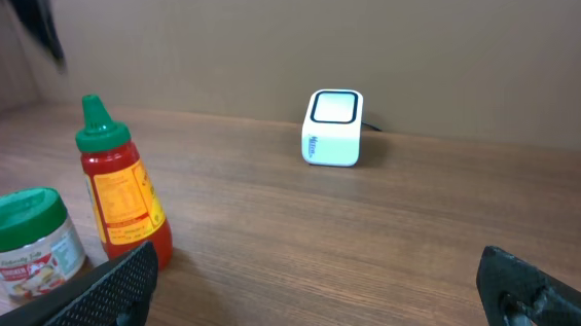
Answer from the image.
**Would the gripper have to move left or right to meet the round green lid near (29, 212)?
a. left
b. right**
a. left

**Measured only along the gripper's pointing direction, how far away from the fingertips is the round green lid near (29, 212)?
a. 1.7 in
b. 13.3 in
c. 3.3 in
d. 6.6 in**
d. 6.6 in

